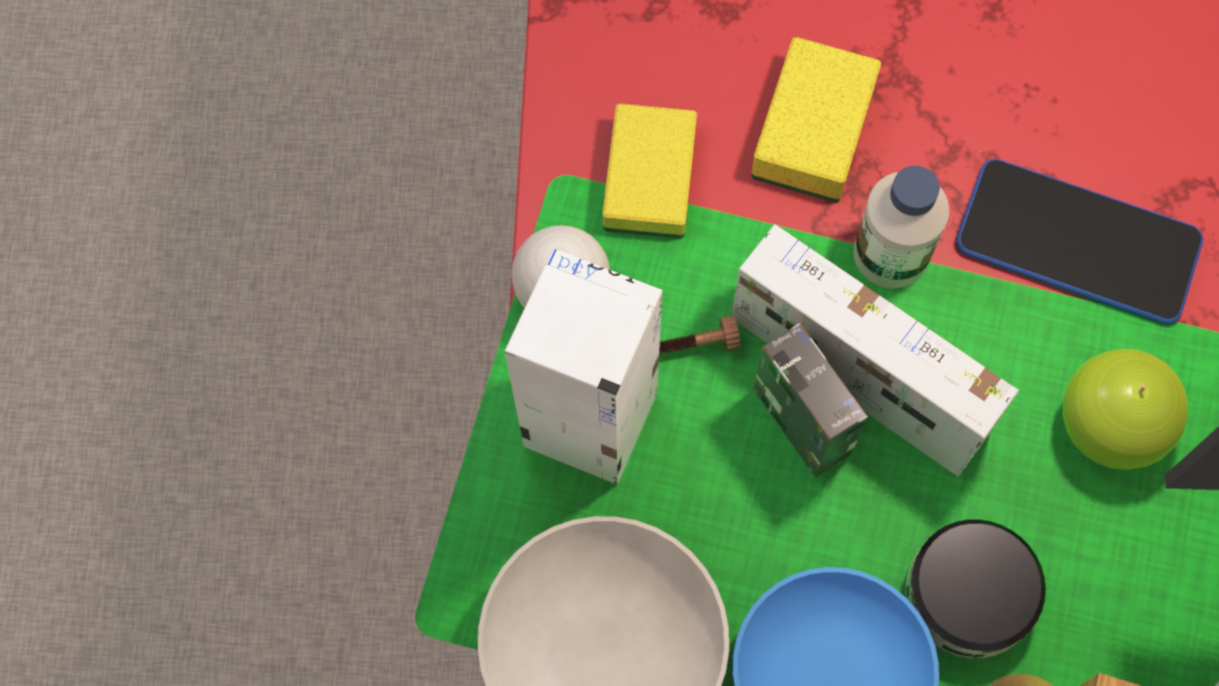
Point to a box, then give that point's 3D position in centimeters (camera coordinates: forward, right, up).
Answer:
[873, 350], at (107.9, 16.7, -0.5)

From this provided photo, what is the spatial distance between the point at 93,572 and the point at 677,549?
120.7 cm

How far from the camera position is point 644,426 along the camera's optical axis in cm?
115.8

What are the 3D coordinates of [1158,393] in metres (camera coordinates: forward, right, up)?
(1.088, 0.349, -0.032)

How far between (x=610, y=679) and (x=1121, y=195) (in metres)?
0.498

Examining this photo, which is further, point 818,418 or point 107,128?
point 107,128

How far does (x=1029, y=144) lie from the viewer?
48.39 inches

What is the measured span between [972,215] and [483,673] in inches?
18.31

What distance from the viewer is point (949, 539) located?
3.589ft

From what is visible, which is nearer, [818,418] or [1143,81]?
[818,418]

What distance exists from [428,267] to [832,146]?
110.0 cm

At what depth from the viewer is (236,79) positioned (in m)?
2.313

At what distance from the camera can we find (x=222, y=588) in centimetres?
207.6

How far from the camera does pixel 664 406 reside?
45.79 inches

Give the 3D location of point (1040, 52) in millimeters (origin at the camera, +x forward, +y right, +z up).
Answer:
(1254, 316, 213)

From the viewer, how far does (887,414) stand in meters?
1.137

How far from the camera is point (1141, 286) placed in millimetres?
1181

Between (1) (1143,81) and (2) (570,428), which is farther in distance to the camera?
(1) (1143,81)
